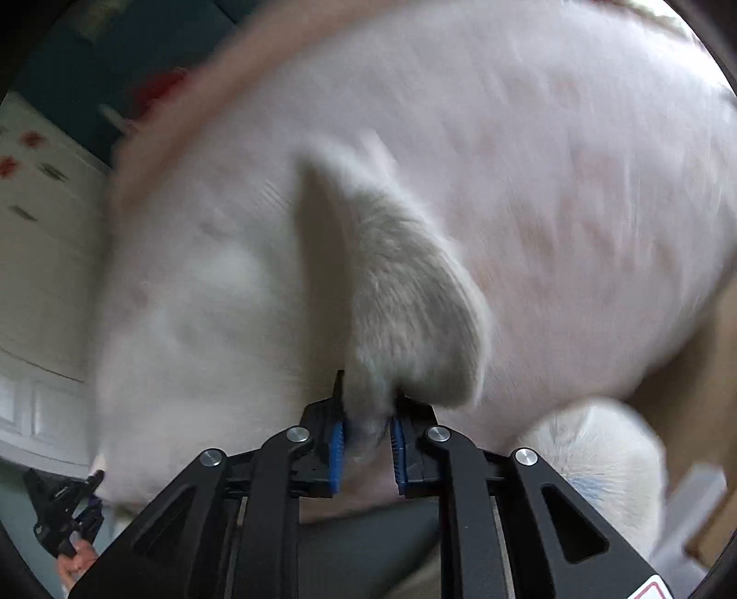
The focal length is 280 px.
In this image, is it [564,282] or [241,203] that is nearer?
[564,282]

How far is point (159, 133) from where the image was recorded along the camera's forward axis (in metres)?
0.63

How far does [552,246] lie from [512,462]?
0.359 ft

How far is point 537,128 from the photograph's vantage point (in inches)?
5.81

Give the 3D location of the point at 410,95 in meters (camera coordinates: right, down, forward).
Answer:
(0.044, -0.218, 0.225)

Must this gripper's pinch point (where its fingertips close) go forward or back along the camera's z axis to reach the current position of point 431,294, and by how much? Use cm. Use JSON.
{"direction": "back", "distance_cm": 3.6}

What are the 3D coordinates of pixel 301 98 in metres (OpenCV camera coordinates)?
(-0.102, -0.328, 0.343)

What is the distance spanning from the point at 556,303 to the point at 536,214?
0.174 feet

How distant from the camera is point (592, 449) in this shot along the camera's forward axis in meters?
0.08

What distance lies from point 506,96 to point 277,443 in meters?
0.29

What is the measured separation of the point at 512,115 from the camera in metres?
0.16

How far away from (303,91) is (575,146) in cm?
42.1

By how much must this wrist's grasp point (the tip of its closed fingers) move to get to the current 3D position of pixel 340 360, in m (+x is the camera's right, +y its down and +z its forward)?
(-0.016, -0.010, 0.020)

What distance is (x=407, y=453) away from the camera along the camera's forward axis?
0.241 feet

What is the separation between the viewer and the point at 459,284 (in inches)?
3.60

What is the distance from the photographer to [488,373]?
118 mm

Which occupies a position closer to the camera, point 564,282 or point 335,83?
point 564,282

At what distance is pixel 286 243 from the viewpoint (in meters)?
0.20

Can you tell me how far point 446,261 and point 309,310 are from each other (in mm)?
98

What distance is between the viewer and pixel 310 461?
0.07 metres

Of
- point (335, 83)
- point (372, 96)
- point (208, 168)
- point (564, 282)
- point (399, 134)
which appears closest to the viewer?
point (564, 282)

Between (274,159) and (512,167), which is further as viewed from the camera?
(274,159)

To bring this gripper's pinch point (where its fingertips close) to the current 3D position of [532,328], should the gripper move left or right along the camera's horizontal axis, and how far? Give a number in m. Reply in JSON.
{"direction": "right", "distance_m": 0.075}

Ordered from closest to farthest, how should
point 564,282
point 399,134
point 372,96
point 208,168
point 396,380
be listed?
1. point 396,380
2. point 564,282
3. point 399,134
4. point 372,96
5. point 208,168

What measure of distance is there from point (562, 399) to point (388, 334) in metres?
0.08

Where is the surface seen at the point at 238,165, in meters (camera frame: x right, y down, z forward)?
(-0.180, -0.201, 0.329)

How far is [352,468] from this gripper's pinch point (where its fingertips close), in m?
0.05
